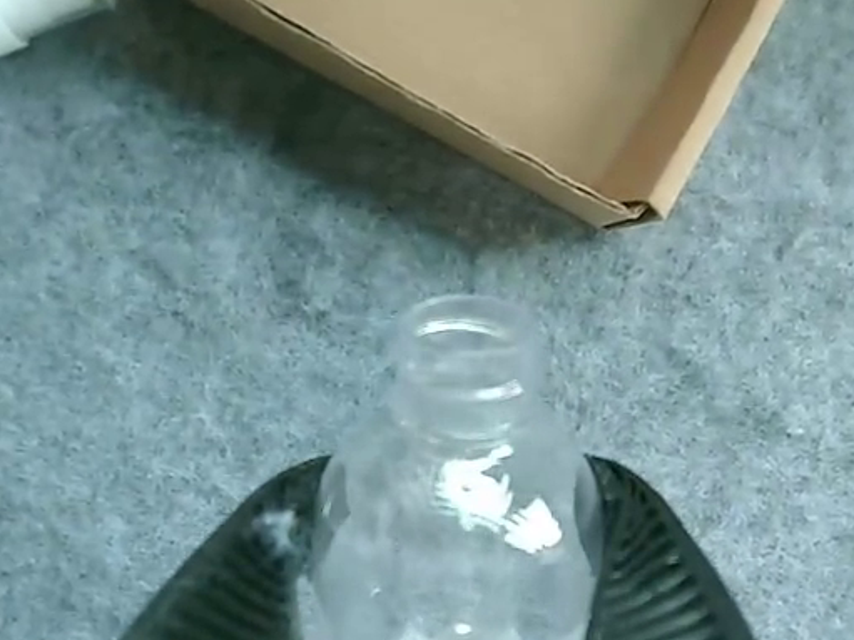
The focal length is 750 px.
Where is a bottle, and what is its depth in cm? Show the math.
Position in the image: (406, 584)
Endpoints: (318, 517), (600, 517)
Apparent span = 600 - 318 = 282 px
Real span ≈ 4.1 cm
Depth = focal length * real span / apparent span = 750 * 4.1 / 282 = 10.9 cm
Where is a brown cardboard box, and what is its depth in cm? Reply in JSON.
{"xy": [582, 62], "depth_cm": 20.5}
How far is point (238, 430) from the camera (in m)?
0.202
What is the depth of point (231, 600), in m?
0.091
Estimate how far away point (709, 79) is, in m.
0.171
